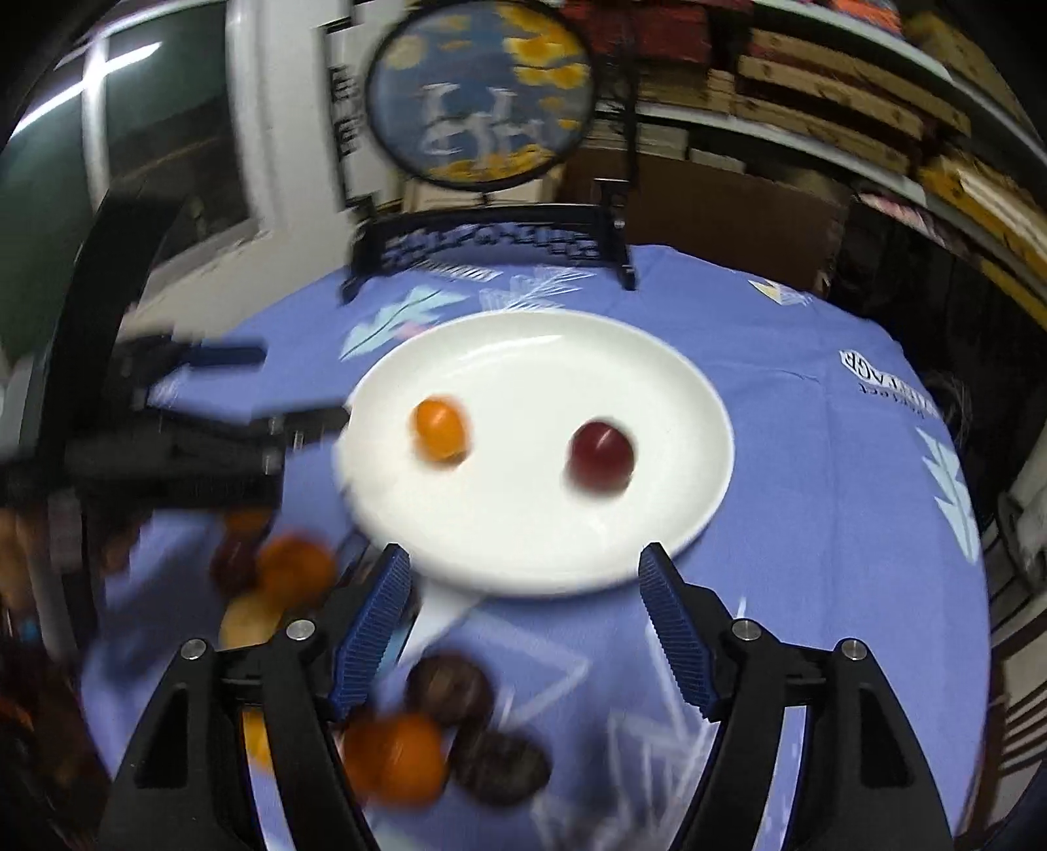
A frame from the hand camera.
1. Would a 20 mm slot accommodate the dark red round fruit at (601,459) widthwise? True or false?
false
